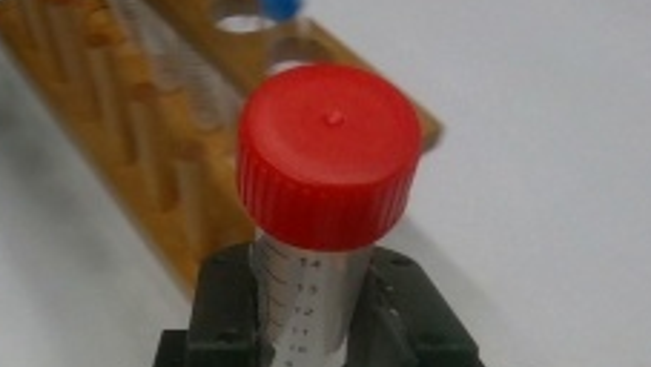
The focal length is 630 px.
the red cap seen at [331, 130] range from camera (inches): 2
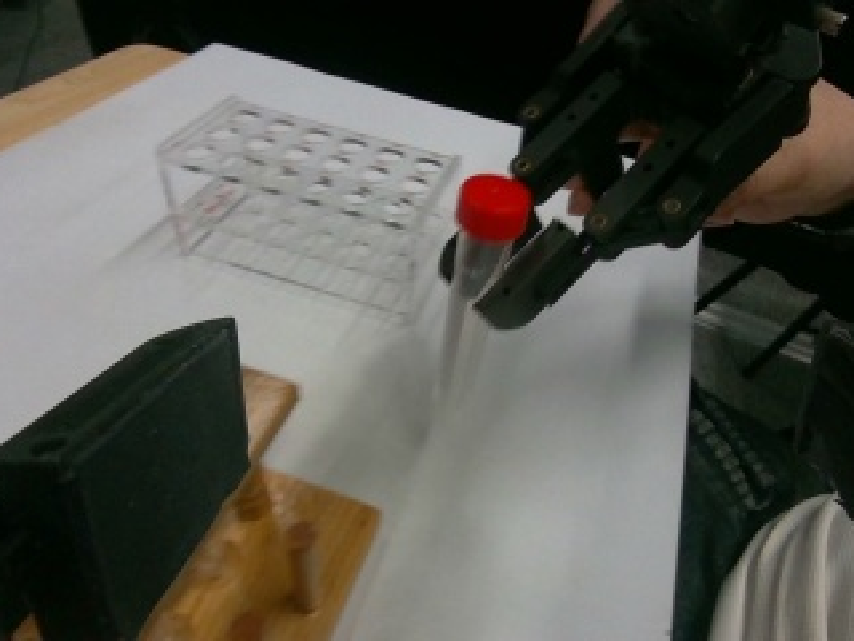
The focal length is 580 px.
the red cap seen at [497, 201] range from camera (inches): 7
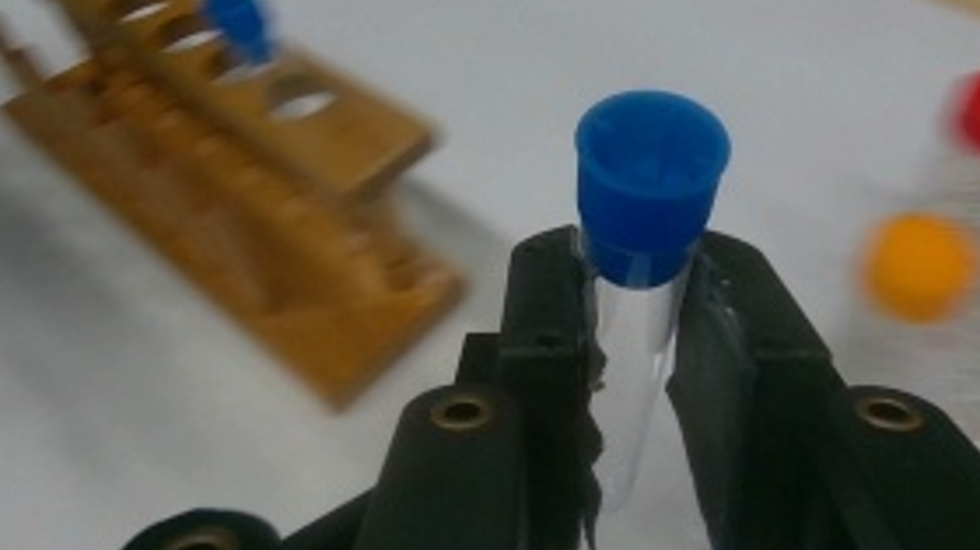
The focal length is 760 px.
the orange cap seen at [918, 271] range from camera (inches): 6
